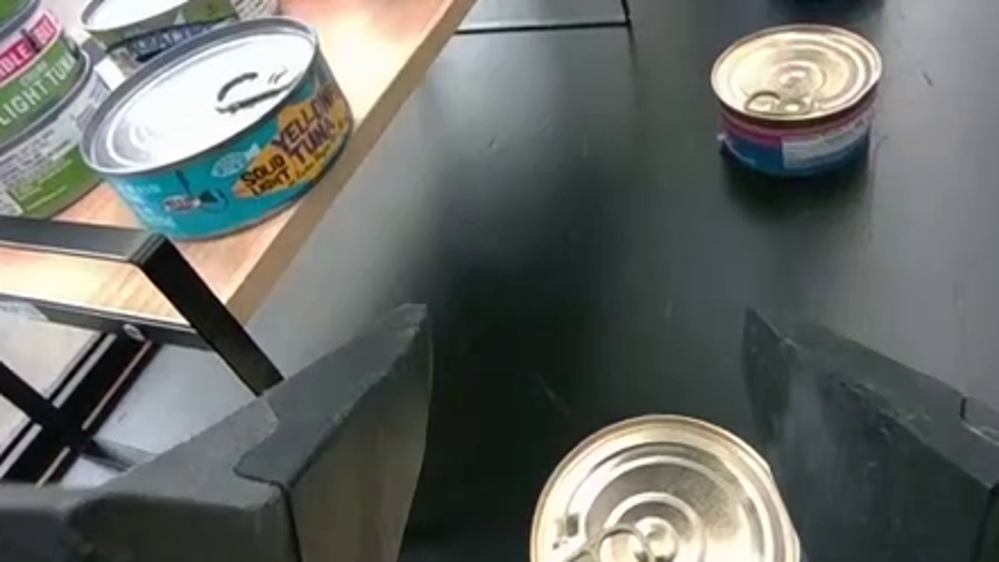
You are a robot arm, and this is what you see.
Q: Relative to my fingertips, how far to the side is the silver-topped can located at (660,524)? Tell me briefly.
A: 3.4 cm right, roughly.
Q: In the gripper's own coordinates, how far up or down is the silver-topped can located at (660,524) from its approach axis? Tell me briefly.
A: Move 12.4 cm down.
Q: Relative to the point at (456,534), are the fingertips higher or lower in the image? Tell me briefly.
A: In the image, the fingertips appear higher than the point at (456,534).
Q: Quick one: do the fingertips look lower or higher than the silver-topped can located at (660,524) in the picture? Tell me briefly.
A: In the picture, the fingertips appear higher than the silver-topped can located at (660,524).
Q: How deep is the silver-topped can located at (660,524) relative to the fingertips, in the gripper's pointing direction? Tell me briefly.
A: 9.3 cm or so.
